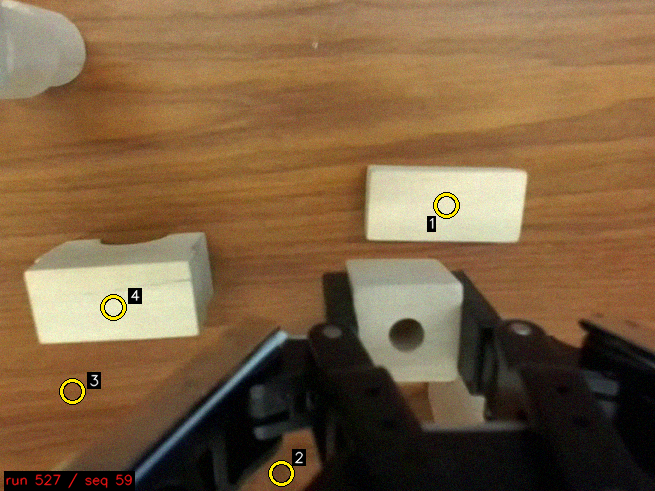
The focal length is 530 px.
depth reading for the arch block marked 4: 18.7 centimetres
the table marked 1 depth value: 20.7 centimetres
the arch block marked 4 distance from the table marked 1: 12.9 centimetres
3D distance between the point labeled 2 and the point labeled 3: 10.7 centimetres
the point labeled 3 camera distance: 24.6 centimetres
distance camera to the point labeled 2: 25.9 centimetres
